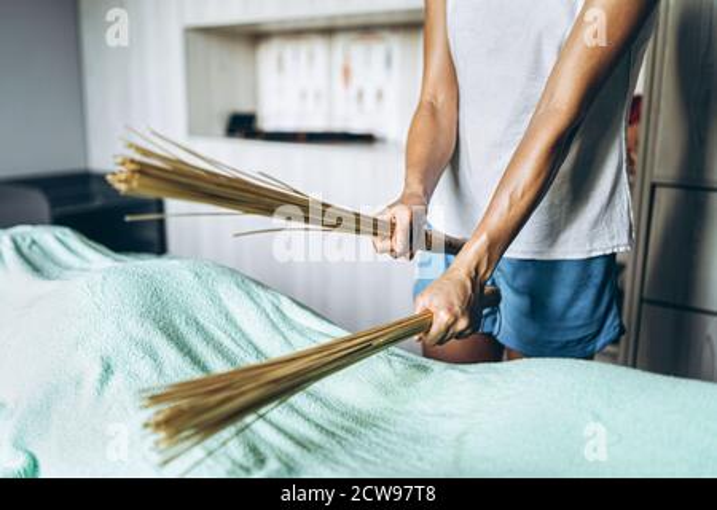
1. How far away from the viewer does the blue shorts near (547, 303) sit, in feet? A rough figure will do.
The depth is 6 ft.
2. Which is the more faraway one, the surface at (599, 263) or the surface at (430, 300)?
The surface at (599, 263), it's more distant.
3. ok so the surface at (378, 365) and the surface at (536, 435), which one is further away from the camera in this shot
The surface at (378, 365).
